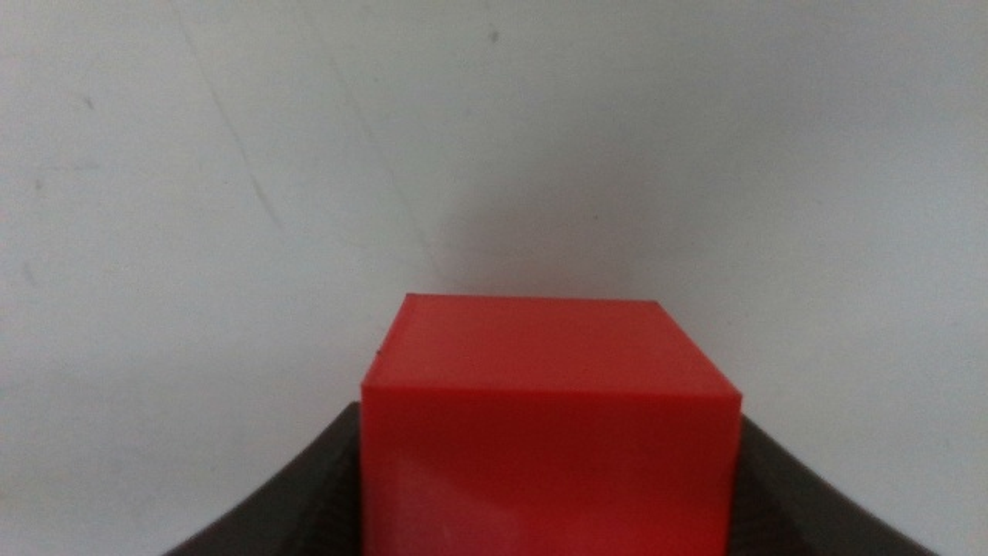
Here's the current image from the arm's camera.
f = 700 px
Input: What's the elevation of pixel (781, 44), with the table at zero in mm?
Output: It's 0 millimetres up.
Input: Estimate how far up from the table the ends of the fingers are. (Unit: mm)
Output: I'd estimate 41 millimetres.
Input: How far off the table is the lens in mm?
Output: The camera is at 150 millimetres.
